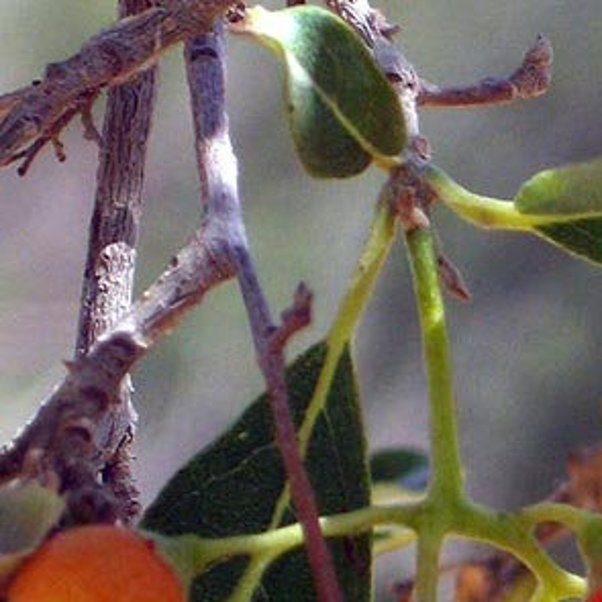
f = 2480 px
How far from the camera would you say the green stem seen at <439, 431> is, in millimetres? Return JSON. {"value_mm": 131}
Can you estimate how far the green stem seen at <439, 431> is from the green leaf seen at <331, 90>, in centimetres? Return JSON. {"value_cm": 2}
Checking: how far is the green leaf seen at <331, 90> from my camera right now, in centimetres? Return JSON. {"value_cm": 13}
